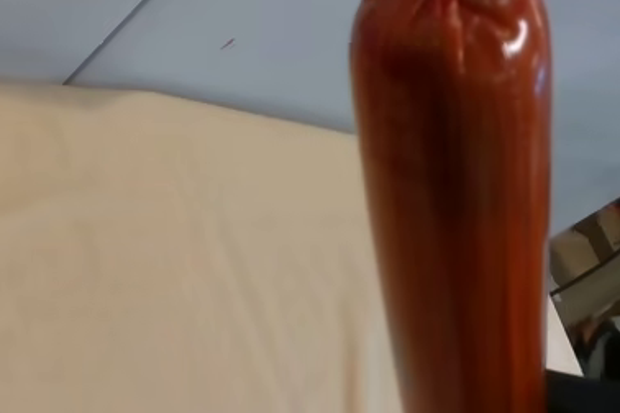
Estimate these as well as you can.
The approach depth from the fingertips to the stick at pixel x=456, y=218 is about 1 in.
